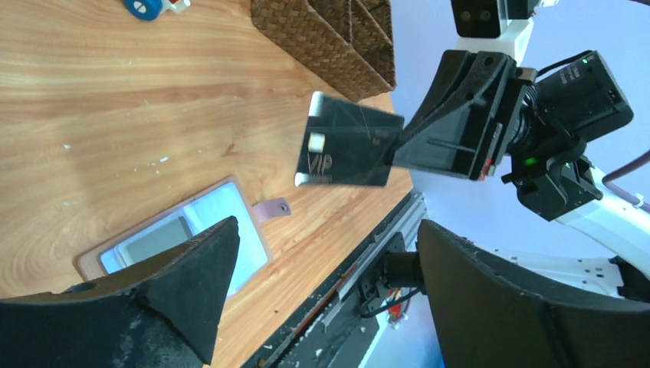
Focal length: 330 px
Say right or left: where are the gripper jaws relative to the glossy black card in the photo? left
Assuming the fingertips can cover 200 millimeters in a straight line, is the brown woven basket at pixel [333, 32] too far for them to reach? yep
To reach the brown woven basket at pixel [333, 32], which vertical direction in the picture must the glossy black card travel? up
